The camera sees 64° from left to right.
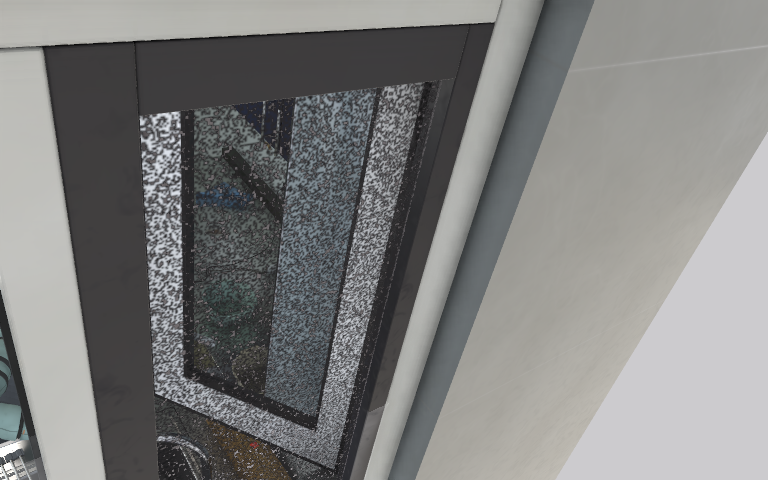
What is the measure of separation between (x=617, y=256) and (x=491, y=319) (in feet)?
1.024

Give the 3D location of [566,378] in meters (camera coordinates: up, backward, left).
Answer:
(-0.302, -1.350, -0.398)

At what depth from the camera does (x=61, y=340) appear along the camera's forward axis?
0.567m

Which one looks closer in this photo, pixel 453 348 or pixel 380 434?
pixel 453 348

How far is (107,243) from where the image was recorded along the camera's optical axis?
0.536 meters

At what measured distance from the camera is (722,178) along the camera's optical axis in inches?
46.95

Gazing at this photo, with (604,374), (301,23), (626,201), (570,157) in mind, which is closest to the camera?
(301,23)

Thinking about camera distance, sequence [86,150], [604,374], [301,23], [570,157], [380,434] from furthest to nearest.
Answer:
[604,374], [380,434], [570,157], [301,23], [86,150]

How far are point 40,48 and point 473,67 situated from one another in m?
0.427

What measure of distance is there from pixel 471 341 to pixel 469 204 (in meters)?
0.233

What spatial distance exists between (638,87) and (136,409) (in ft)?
2.367

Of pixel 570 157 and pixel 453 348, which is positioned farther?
pixel 453 348

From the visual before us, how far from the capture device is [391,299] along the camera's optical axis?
2.889 feet

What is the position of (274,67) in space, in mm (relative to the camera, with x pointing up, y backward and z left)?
(148, -532, 94)

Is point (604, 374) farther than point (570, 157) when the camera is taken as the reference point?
Yes

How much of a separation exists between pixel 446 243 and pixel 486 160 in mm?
131

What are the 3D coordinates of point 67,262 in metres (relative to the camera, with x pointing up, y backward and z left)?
(-0.019, -0.523, 0.267)

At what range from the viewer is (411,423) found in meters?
1.121

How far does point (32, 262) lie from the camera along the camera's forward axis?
504mm

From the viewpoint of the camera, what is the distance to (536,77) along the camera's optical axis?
28.42 inches

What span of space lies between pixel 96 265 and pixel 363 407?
0.587 m

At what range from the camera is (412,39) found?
60.6 centimetres

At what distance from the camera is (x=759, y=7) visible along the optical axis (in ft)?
2.848
